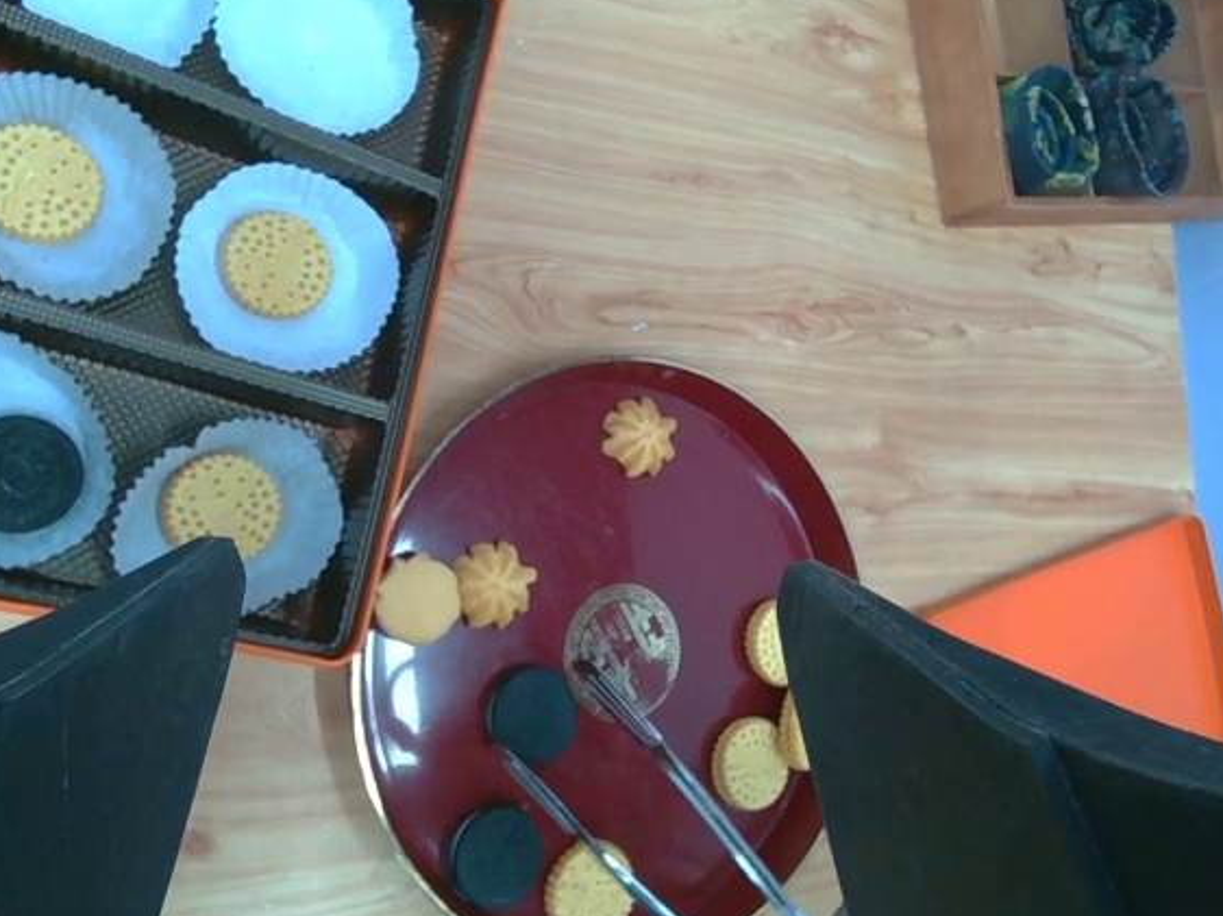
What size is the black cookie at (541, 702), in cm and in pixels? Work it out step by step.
Real size ≈ 4.1 cm
Edges: (512, 749), (558, 675)
Apparent size = √((558 − 512)² + (749 − 675)²) = 87 px
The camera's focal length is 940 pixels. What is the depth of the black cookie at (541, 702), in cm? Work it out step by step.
Distance from the camera = focal length × real size ÷ apparent size = 940 × 4.1 ÷ 87 = 44.3 cm
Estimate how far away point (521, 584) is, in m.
0.46
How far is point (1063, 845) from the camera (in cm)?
7.1
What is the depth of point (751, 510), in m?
0.53
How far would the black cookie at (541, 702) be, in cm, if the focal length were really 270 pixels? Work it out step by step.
Distance from the camera = focal length × real size ÷ apparent size = 270 × 4.1 ÷ 87 = 12.7 cm
